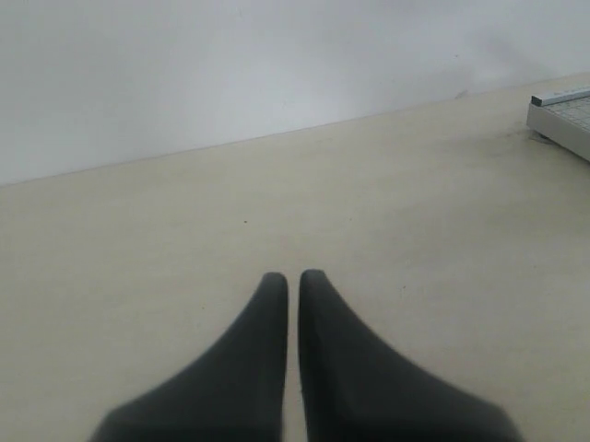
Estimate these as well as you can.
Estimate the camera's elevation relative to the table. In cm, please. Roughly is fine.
27cm.
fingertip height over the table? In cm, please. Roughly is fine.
18cm.
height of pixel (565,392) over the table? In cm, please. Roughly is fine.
0cm.
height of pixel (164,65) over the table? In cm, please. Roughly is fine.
13cm.
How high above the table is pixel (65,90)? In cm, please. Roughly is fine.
12cm.
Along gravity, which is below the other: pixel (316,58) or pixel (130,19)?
Pixel (316,58).
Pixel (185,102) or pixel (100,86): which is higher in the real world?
Pixel (100,86).
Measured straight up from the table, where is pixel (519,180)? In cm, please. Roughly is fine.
0cm.
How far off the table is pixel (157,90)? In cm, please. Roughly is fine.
10cm.
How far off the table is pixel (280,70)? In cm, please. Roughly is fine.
10cm.
